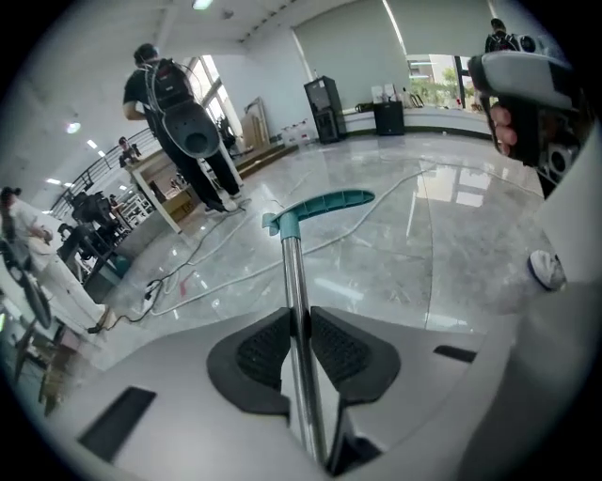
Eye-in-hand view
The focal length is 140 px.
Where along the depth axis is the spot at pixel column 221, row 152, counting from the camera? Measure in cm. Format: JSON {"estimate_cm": 100.9}
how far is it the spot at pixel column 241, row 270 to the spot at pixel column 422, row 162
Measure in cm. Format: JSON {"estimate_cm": 124.8}
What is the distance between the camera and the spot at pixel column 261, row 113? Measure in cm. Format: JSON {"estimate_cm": 264.7}
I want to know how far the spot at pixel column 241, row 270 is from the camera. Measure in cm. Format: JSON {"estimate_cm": 49.8}
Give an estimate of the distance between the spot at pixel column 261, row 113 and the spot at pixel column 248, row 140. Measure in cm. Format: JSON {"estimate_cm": 79.9}
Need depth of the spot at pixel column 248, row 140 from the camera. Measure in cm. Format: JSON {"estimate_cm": 318.4}
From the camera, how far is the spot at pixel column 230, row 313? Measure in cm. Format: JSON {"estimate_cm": 37.1}
